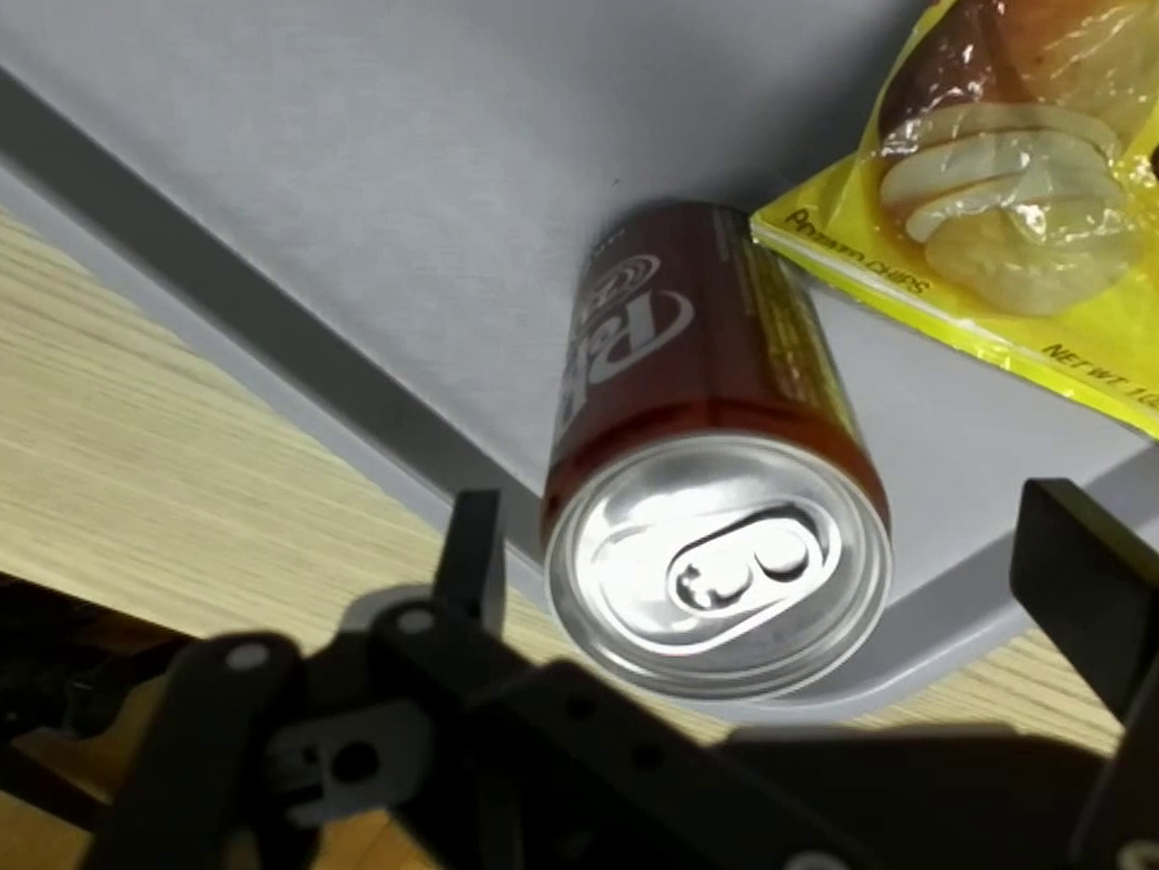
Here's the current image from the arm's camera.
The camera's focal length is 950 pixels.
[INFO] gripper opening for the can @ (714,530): 2 inches
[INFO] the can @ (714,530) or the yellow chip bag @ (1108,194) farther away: the yellow chip bag
